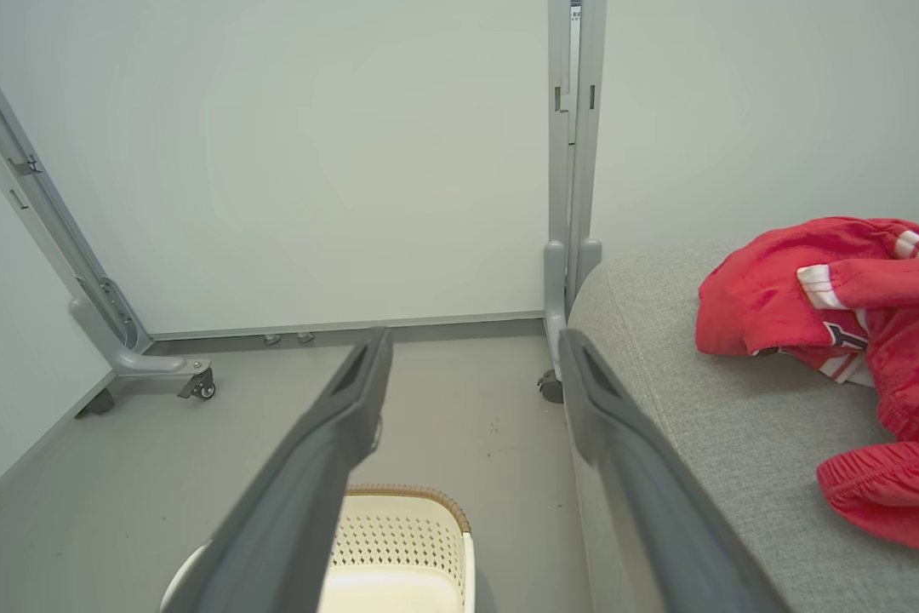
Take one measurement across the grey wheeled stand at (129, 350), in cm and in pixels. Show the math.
Real size: about 28.4 cm
Endpoints: (81, 326), (213, 392)
Apparent size = sqrt((213 - 81)^2 + (392 - 326)^2) = 148 px
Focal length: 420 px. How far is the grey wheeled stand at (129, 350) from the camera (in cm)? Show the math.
Distance from the camera = focal length * real size / apparent size = 420 * 28.4 / 148 = 80.6 cm
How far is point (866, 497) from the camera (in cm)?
19.6
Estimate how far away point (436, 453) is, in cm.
71.2
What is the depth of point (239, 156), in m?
0.752
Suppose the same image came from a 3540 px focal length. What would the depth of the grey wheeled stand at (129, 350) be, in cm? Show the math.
Distance from the camera = focal length * real size / apparent size = 3540 * 28.4 / 148 = 679.3 cm
